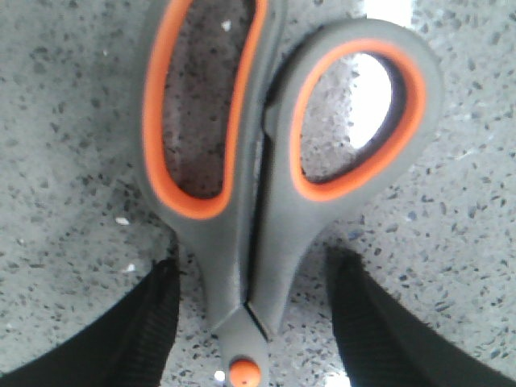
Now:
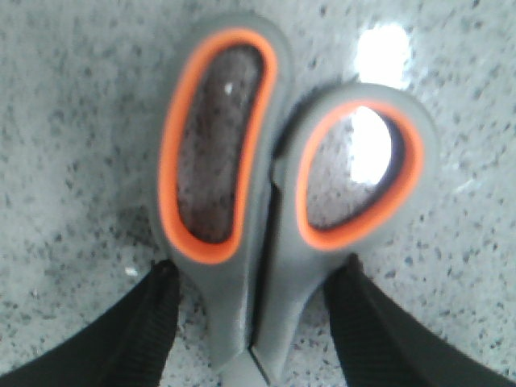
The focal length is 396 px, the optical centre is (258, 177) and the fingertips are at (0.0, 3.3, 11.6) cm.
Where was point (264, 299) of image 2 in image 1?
[258, 253]
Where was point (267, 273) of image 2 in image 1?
[261, 226]
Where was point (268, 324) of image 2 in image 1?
[264, 279]
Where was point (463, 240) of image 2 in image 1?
[470, 195]
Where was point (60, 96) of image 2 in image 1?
[44, 30]
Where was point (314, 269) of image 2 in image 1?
[311, 222]
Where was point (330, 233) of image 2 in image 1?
[328, 184]
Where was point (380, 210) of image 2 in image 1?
[385, 159]
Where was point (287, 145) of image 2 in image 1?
[280, 90]
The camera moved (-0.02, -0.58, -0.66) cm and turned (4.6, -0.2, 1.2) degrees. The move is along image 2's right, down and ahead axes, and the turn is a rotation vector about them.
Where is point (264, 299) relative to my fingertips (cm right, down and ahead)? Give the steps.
Match in image 1: (258, 253)
Lens distortion: small, but the point shifts too little to triangulate reliably
Estimated depth ≈ 11.9 cm
Right of the camera = (x - centre x) * depth / focal length = (264 - 258) * 11.9 / 396 = 0.2 cm
Down from the camera = (y - centre y) * depth / focal length = (299 - 177) * 11.9 / 396 = 3.7 cm
Offset = (right, down, depth) - fingertips = (0.2, 3.7, 11.9) - (0.0, 3.3, 11.6) = (0.2, 0.4, 0.3) cm
Would the fingertips close on that exact spot? yes
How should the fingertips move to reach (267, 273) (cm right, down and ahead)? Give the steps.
Match in image 1: (261, 226)
Lens distortion: small
Without the rotation = (261, 226) rotated by (-4.6, 0.2, -1.2) degrees = (264, 259)
Shift in y = 259 - 273 = -14 px
Pixels from centre = 259 - 177 = 82 px
Depth = (focal length * move down - pixels from centre * move ahead) / shift = (396 * (-0.58) - 82 * (-0.66)) / (-14) = (-229.68 - (-54.12)) / (-14) = -175.56 / (-14) = 12.5 cm
Right of the camera = (x - centre x) * depth / focal length = (267 - 258) * 12.5 / 396 = 0.3 cm
Down from the camera = (y - centre y) * depth / focal length = (273 - 177) * 12.5 / 396 = 3.0 cm
Offset = (right, down, depth) - fingertips = (0.3, 3.0, 12.5) - (0.0, 3.3, 11.6) = (0.3, -0.3, 0.9) cm
Would the fingertips close on that exact spot? maybe
